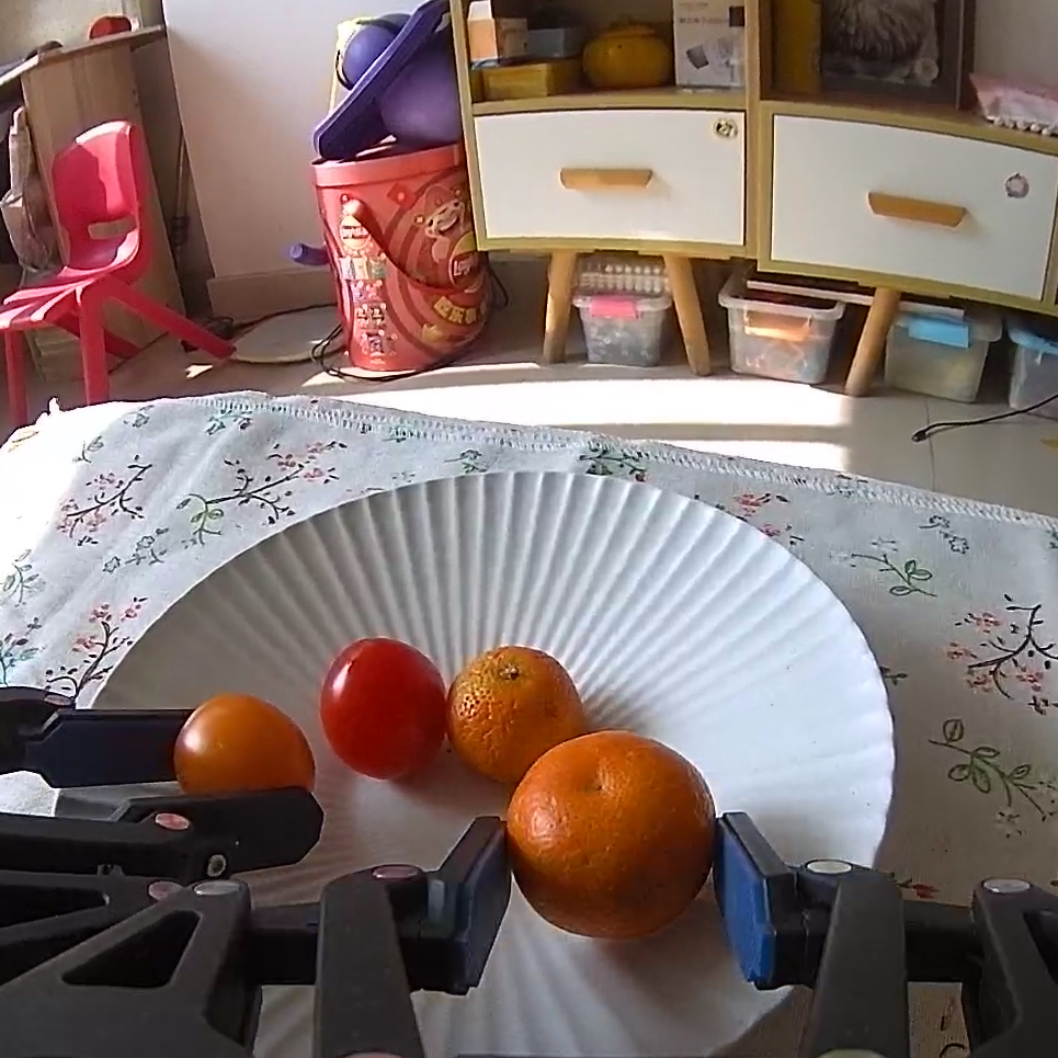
Q: What's the grasp width for the tomato at (382, 704)?
1. 0.105 meters 2. 0.059 meters 3. 0.187 meters 4. 0.033 meters
A: 4
Q: I want to know how far the tomato at (382, 704) is from the camera.
1. 0.199 meters 2. 0.107 meters 3. 0.057 meters
A: 1
Q: Where along the depth axis is the white ribbed plate, counting from the camera?
1. 0.224 meters 2. 0.134 meters 3. 0.625 meters 4. 0.375 meters
A: 1
